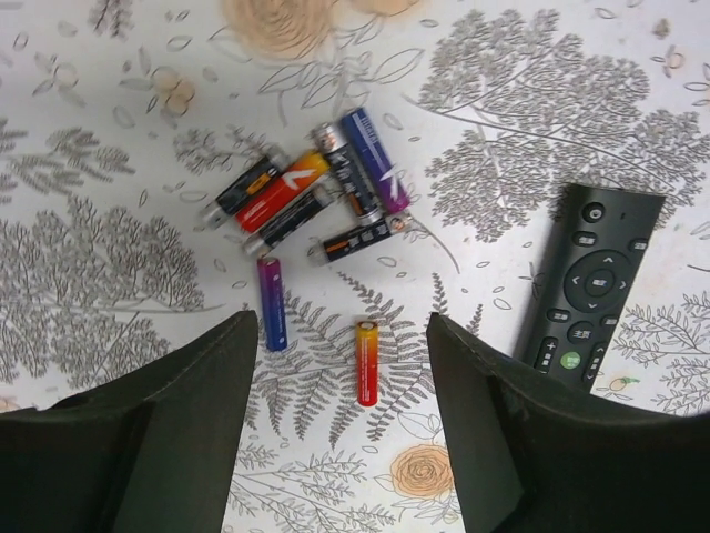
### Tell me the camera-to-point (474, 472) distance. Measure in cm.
9.5 centimeters.

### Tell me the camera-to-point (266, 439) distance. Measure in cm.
23.0 centimeters.

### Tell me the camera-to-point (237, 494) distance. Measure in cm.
24.5 centimeters.

